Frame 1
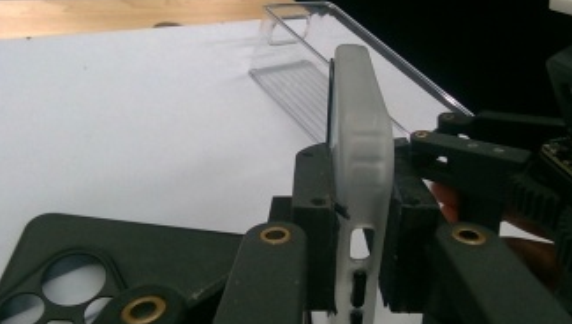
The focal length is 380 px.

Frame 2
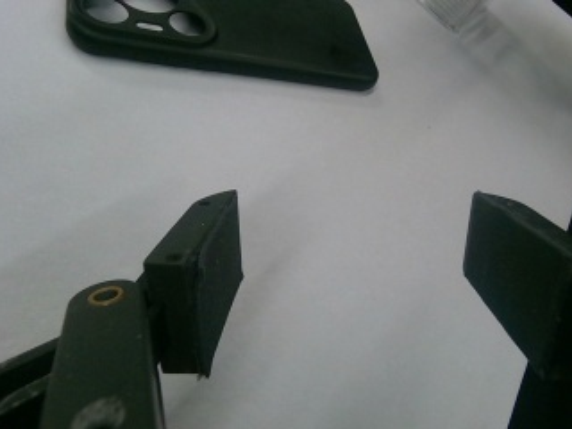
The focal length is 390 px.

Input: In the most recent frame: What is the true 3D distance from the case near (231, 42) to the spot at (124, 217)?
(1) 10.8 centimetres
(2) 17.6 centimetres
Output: (1) 10.8 centimetres
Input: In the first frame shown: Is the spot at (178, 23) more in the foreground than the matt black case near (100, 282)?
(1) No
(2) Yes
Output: (1) No
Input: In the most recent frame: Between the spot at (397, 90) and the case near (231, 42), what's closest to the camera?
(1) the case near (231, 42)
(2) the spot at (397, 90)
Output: (1) the case near (231, 42)
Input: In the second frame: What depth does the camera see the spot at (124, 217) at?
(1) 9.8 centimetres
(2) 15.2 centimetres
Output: (2) 15.2 centimetres
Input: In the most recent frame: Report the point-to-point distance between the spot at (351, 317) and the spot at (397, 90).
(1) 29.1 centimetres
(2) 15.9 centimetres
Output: (2) 15.9 centimetres
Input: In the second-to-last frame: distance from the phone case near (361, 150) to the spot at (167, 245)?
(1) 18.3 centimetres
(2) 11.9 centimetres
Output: (1) 18.3 centimetres
